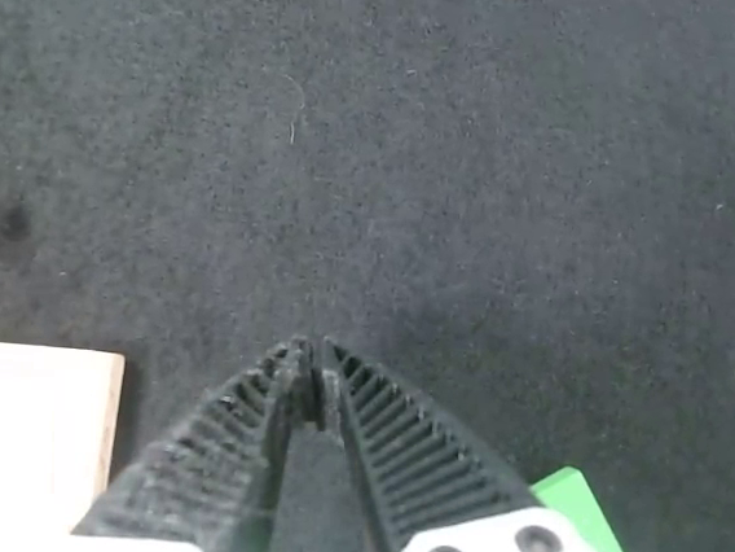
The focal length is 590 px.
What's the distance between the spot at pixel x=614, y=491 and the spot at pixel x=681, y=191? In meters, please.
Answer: Around 0.088 meters
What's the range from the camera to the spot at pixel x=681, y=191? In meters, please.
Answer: Around 0.176 meters
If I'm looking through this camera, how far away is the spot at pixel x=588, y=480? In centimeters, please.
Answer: Around 15.8 centimeters
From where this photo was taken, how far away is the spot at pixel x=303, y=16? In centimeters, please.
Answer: Around 17.9 centimeters
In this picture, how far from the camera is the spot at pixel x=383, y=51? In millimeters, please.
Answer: Around 178 millimeters
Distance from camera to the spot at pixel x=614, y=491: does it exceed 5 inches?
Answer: Yes
